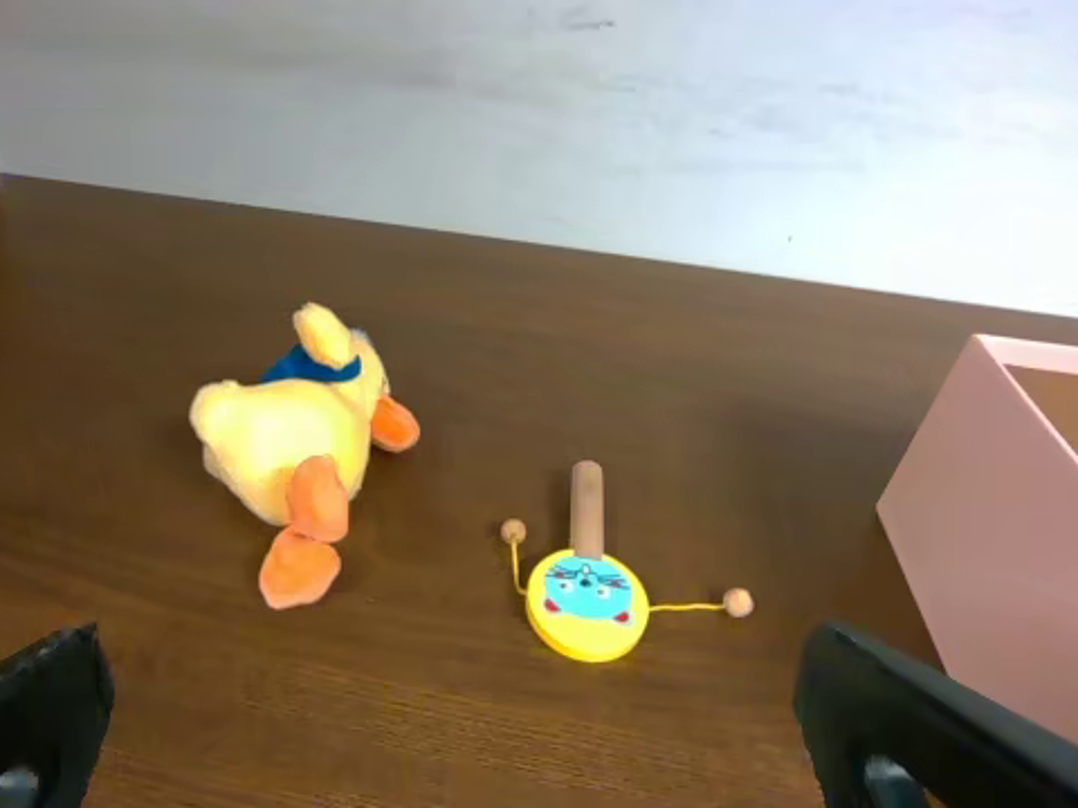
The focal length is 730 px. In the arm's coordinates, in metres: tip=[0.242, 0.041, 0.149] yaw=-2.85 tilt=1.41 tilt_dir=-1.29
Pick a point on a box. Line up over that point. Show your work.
Box: pixel (1027, 503)
Going straight down, the gripper lands: below the picture
Gap right in the picture ≈ 0.213 m
Gap up in the picture ≈ 0.136 m
Picture right, in the arm's axes = (cos(yaw), sin(yaw)) = (cos(-2.85), sin(-2.85)) = (-0.958, -0.287)
Picture up, in the arm's axes = (-sin(yaw), cos(yaw)) = (0.287, -0.958)
Move = gap right × picture right + gap up × picture up = 0.213 × (-0.958, -0.287) + 0.136 × (0.287, -0.958) = (-0.165, -0.191) m
New position = tip + move = (0.242, 0.041) + (-0.165, -0.191) = (0.077, -0.150) m
Distance to move = √((-0.165)² + (-0.191)²) = 0.252 m
Lined up already (within 0.02 m)? 0.252 ≥ 0.02, so no
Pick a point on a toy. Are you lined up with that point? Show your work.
Toy: pixel (288, 429)
Going straight down, the gripper lands: below the picture
Gap right in the picture ≈ -0.063 m
Gap up in the picture ≈ 0.184 m
Picture right, in the arm's axes = (cos(yaw), sin(yaw)) = (cos(-2.85), sin(-2.85)) = (-0.958, -0.287)
Picture up, in the arm's axes = (-sin(yaw), cos(yaw)) = (0.287, -0.958)
Move = gap right × picture right + gap up × picture up = -0.063 × (-0.958, -0.287) + 0.184 × (0.287, -0.958) = (0.113, -0.158) m
New position = tip + move = (0.242, 0.041) + (0.113, -0.158) = (0.355, -0.117) m
Distance to move = √(0.113² + (-0.158)²) = 0.194 m
Lined up (within 0.02 m)? 0.194 ≥ 0.02, so no
